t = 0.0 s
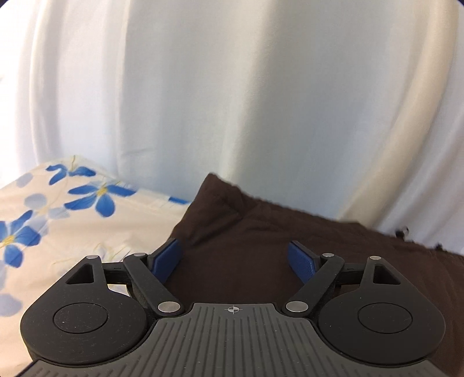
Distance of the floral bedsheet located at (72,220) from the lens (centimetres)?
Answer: 20.2 cm
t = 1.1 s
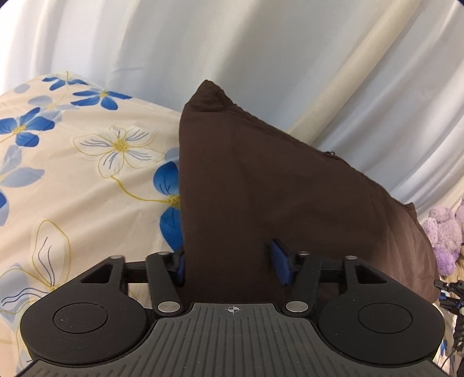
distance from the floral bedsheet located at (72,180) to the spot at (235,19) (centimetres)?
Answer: 34.3 cm
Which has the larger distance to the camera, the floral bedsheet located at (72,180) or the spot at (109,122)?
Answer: the spot at (109,122)
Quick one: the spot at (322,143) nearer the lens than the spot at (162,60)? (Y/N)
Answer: N
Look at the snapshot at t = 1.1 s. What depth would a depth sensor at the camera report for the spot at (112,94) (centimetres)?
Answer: 28.8 cm
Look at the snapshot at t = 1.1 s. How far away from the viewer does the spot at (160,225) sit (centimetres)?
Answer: 17.3 cm
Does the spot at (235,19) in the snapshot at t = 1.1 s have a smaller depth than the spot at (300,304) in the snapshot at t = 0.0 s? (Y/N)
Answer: N
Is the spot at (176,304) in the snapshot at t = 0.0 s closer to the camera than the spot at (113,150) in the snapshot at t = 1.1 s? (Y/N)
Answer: Y
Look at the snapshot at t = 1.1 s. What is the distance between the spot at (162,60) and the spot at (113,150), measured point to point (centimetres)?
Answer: 24.1 cm
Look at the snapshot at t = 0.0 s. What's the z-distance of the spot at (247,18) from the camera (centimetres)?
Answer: 20.0 cm
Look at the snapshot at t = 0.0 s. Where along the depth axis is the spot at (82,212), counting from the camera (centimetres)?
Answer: 21.7 cm
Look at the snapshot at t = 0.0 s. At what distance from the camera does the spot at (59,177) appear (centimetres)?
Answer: 26.3 cm
